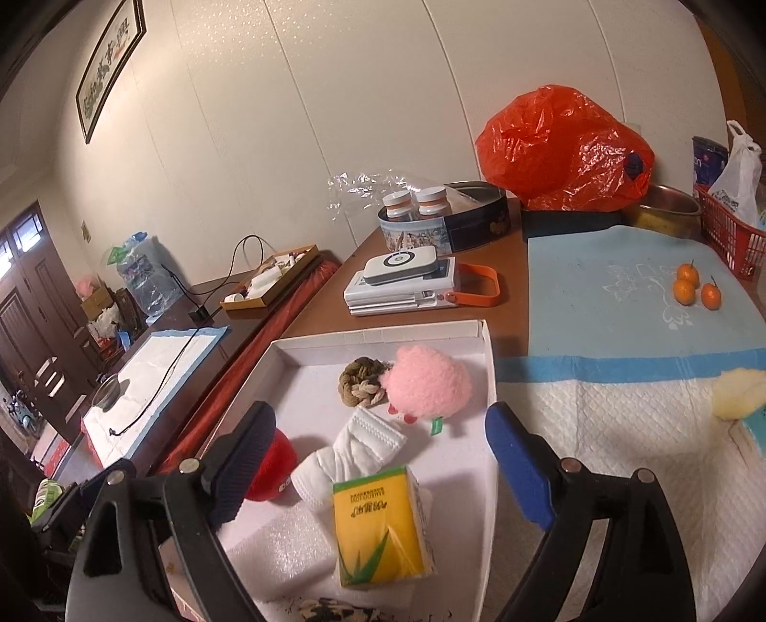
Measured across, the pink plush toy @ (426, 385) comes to 0.072 m.
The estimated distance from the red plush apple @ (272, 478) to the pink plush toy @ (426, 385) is 0.145 m.
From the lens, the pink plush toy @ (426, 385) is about 0.227 m away.
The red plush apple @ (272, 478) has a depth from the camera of 0.199 m.
